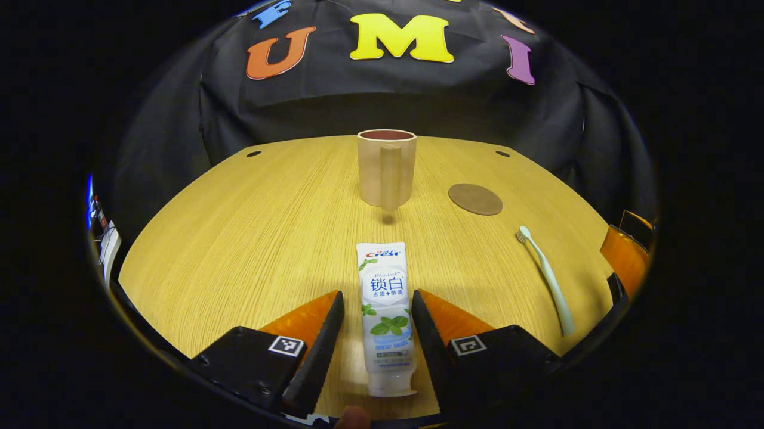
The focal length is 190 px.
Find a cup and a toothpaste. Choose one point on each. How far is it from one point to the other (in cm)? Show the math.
Cup: pixel (386, 167), depth ~ 17.4 cm
Toothpaste: pixel (386, 315), depth ~ 12.2 cm
Offset across the image ~ 13.5 cm
Depth offset = 17.4 - 12.2 = 5.2 cm
Total distance = sqrt(offset across the image**2 + depth offset**2) = sqrt(13.5**2 + 5.2**2) = 14.5 cm
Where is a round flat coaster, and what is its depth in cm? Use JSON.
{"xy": [475, 199], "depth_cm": 25.0}
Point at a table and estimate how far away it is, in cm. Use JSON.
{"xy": [250, 239], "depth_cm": 19.0}
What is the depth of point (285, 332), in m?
0.079
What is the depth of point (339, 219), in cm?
22.1
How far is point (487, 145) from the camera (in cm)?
52.3
